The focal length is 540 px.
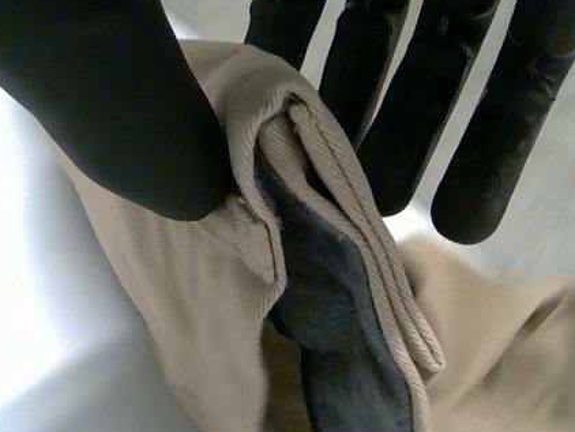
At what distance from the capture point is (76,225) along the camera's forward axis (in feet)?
0.907

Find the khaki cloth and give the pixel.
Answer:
(191, 315)

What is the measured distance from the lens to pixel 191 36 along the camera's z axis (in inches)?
28.62

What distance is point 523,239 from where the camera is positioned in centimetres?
59.3

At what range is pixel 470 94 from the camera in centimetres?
58.9

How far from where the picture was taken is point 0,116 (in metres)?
0.320
